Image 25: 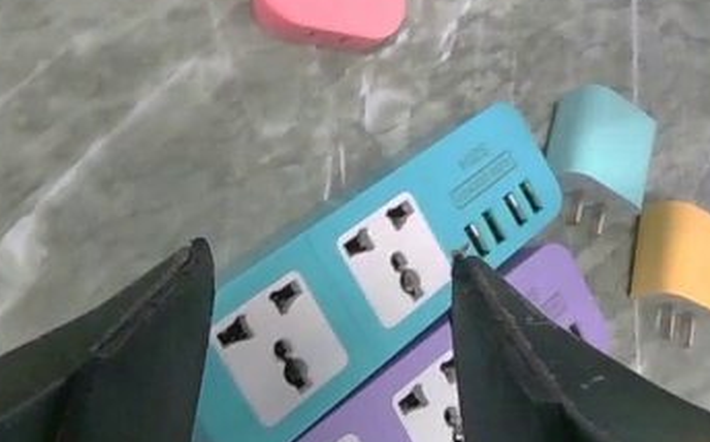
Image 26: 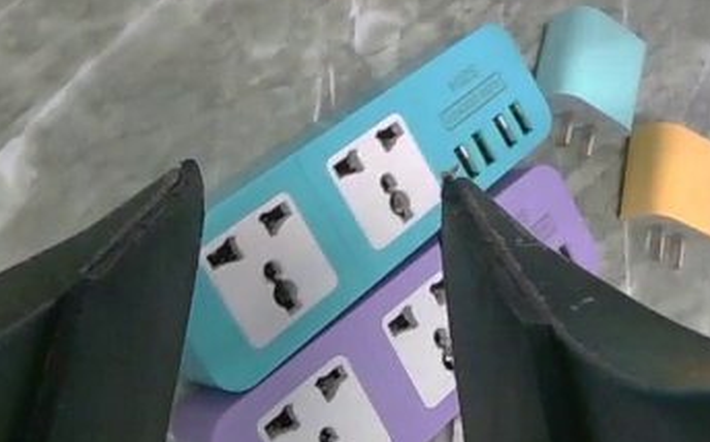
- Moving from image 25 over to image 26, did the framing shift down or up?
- down
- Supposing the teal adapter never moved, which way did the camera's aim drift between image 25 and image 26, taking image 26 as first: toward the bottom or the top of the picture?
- the top
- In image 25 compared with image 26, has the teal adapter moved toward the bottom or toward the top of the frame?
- toward the bottom
